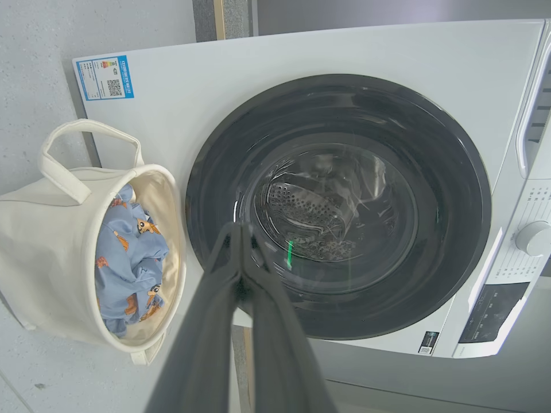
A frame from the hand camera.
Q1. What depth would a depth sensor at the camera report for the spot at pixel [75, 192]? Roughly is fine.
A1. Roughly 31 cm.

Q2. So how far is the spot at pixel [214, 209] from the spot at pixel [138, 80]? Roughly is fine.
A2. Roughly 25 cm.

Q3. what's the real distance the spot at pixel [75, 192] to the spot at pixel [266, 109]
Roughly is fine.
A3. Looks like 27 cm.

